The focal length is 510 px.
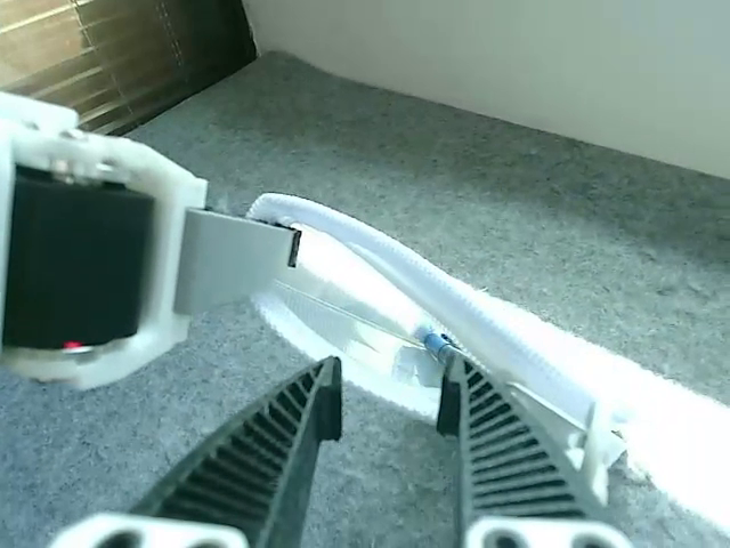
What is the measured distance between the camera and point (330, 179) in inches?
19.26

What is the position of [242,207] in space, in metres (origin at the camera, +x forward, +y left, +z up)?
(0.481, 0.127, 0.063)

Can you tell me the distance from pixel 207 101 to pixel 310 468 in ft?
2.04

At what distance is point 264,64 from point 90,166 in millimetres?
657

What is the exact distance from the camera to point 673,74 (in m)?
0.39

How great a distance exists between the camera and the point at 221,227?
12.2 centimetres

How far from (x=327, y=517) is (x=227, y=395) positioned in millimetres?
108

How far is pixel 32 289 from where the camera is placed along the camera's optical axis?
89 millimetres

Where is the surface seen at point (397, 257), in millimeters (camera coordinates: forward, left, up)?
(161, -6, 5)

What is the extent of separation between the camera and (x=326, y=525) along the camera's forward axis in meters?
0.28

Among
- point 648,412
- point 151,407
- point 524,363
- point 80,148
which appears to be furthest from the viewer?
point 151,407

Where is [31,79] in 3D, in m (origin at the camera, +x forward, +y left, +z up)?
(0.575, 0.389, 0.219)

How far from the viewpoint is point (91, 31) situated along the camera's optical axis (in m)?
0.60

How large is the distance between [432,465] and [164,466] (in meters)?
0.16

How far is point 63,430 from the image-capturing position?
345 millimetres

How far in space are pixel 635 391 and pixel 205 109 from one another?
0.55 metres

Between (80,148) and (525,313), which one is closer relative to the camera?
(80,148)

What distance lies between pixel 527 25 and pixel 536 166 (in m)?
0.12

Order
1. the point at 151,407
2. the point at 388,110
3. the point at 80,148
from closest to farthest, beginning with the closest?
the point at 80,148 → the point at 151,407 → the point at 388,110

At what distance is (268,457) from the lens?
0.09 metres

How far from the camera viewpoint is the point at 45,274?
0.294ft

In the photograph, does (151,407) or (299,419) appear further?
(151,407)
